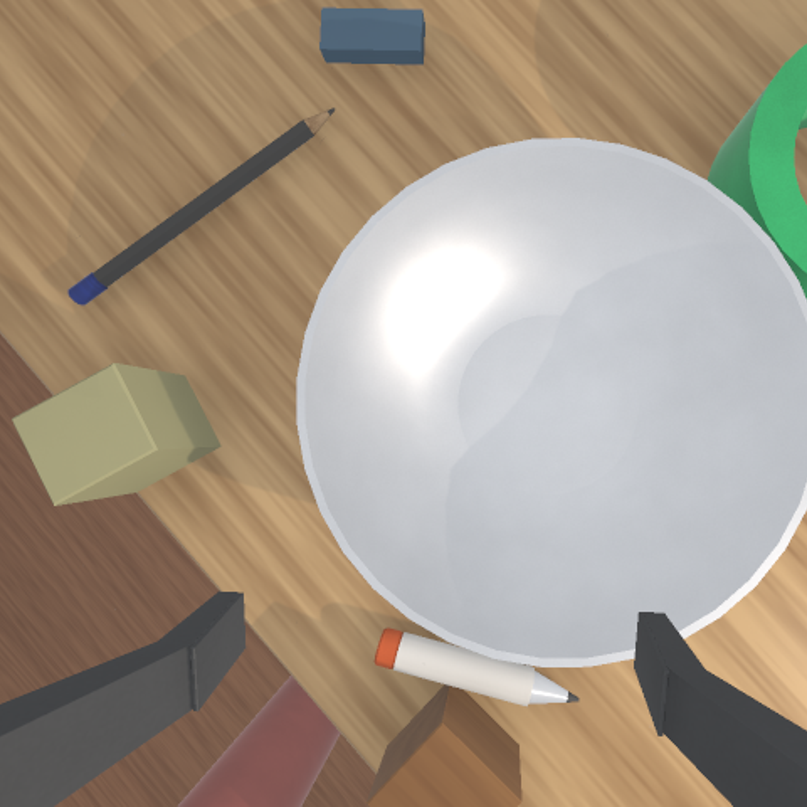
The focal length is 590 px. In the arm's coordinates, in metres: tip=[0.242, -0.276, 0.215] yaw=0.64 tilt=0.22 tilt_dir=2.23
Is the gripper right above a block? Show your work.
Block: at (115, 432)
Going straight down, the gripper lands at: (472, 523)
Gap right in the image ≈ -0.129 m
Gap up in the image ≈ 0.033 m
Image right, in the arm's axes = (cos(yaw), sin(yaw)) = (cos(0.64), sin(0.64)) = (0.802, 0.597)
Image up, in the arm's axes = (-sin(yaw), cos(yaw)) = (-0.597, 0.802)
Move = gap right * image right + gap up * image up = -0.129 * (0.802, 0.597) + 0.033 * (-0.597, 0.802) = (-0.123, -0.051) m
Goal = tip + move = (0.242, -0.276) + (-0.123, -0.051) = (0.119, -0.327) m
Length of the move = sqrt((-0.123)^2 + (-0.051)^2) = 0.133 m
Lined up (within 0.02 m)? 0.133 >= 0.02, so no
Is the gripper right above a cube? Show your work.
Cube: at (449, 759)
Going straight down, the gripper lands at: (472, 523)
Gap right in the image ≈ -0.004 m
Gap up in the image ≈ -0.082 m
Image right, in the arm's axes = (cos(yaw), sin(yaw)) = (cos(0.64), sin(0.64)) = (0.802, 0.597)
Image up, in the arm's axes = (-sin(yaw), cos(yaw)) = (-0.597, 0.802)
Move = gap right * image right + gap up * image up = -0.004 * (0.802, 0.597) + (-0.082) * (-0.597, 0.802) = (0.046, -0.068) m
Goal = tip + move = (0.242, -0.276) + (0.046, -0.068) = (0.288, -0.344) m
Length of the move = sqrt(0.046^2 + (-0.068)^2) = 0.082 m
Lined up (within 0.02 m)? 0.082 >= 0.02, so no
